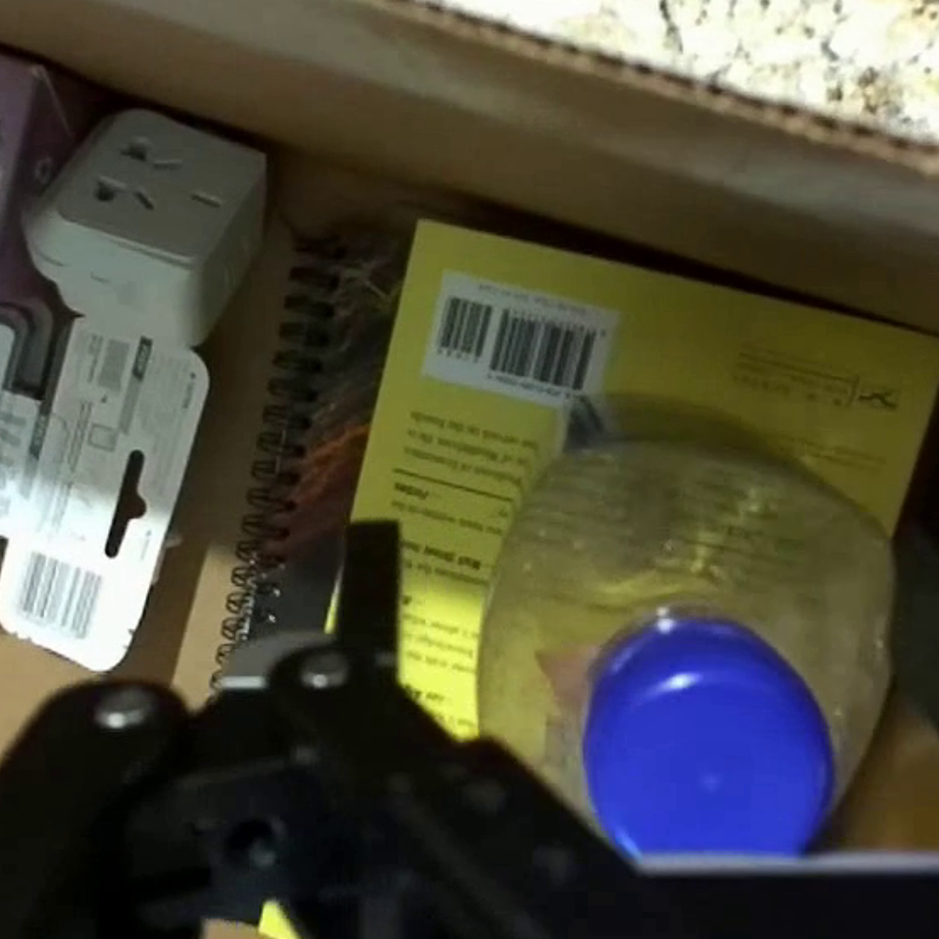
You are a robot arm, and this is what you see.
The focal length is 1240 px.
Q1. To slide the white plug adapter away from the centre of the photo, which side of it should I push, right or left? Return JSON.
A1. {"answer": "right"}

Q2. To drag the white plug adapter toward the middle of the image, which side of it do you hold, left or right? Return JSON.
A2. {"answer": "right"}

